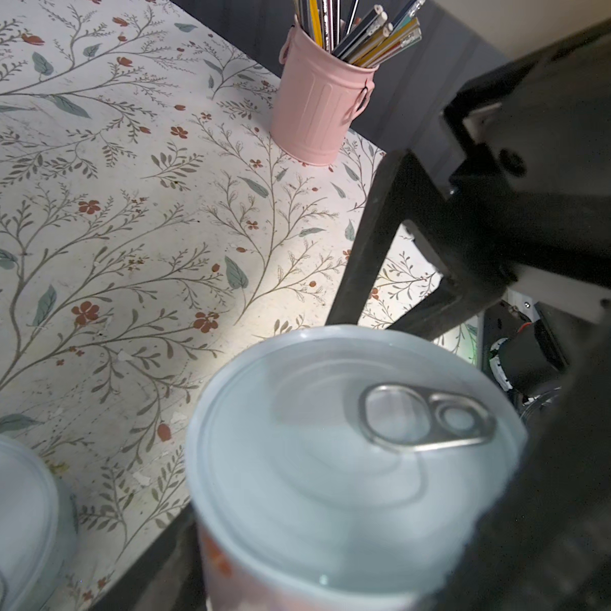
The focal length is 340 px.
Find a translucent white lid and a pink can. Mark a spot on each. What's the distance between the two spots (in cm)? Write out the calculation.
Translucent white lid: pixel (342, 516), depth ≈ 6.4 cm
Pink can: pixel (325, 87), depth ≈ 35.2 cm
Gap in the image plane ≈ 24.6 cm
Depth gap = 35.2 − 6.4 = 28.8 cm
Total distance = √(gap in the image plane² + depth gap²) = √(24.6² + 28.8²) = 37.9 cm
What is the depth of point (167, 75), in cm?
38.8
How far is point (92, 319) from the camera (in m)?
0.232
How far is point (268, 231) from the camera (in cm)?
33.8
